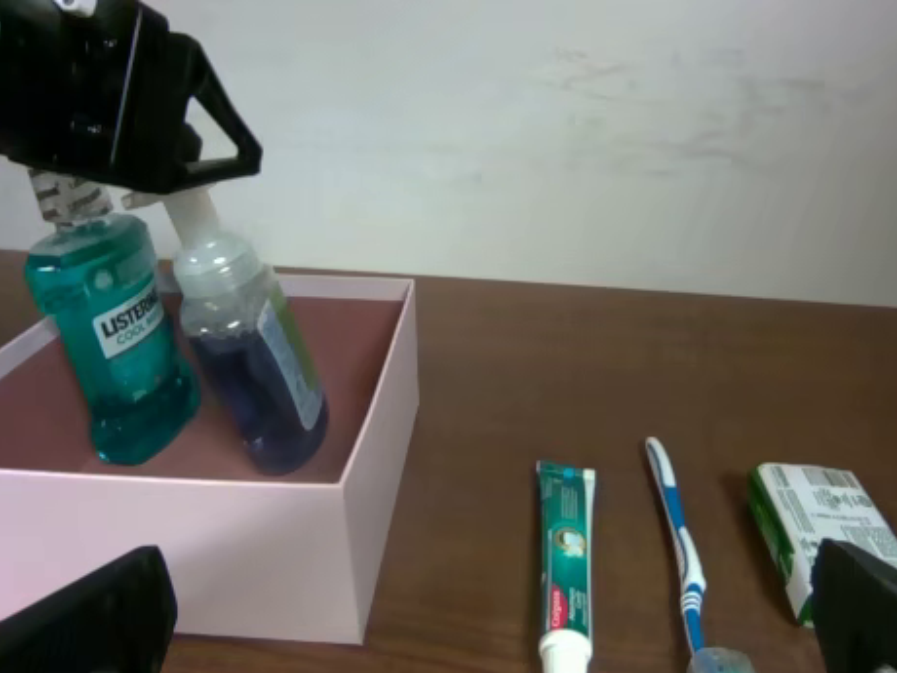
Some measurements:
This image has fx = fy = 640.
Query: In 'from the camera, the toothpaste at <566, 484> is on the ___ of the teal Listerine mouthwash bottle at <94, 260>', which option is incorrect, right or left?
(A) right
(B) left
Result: B
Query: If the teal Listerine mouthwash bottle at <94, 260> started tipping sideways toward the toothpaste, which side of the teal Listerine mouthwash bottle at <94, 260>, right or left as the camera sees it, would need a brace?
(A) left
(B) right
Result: B
